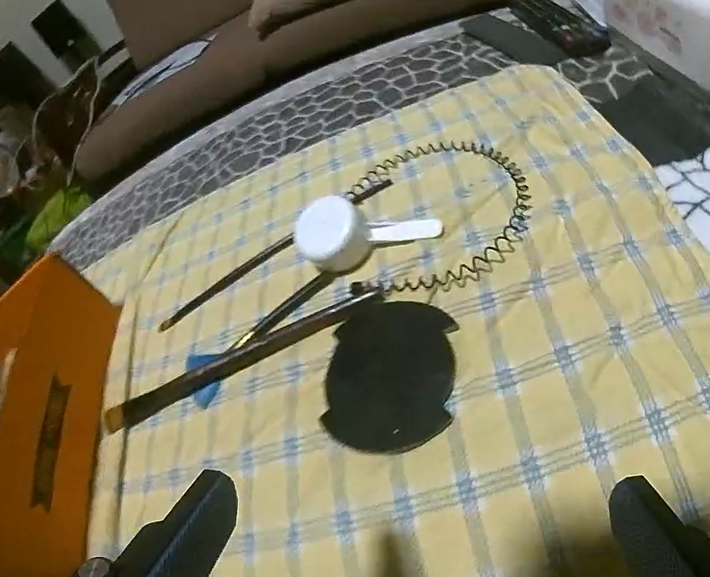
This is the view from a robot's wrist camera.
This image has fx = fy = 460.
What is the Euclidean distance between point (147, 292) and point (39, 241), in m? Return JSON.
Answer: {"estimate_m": 1.226}
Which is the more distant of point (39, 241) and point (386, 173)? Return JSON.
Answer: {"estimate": "point (39, 241)"}
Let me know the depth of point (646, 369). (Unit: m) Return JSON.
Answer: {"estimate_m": 0.168}
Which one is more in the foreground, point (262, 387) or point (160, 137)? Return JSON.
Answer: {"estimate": "point (262, 387)"}
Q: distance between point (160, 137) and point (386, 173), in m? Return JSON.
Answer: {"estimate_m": 0.915}
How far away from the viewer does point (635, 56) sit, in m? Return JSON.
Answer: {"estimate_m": 0.300}
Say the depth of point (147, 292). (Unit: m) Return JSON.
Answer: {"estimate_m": 0.384}
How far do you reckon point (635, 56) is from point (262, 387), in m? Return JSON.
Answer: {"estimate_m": 0.392}
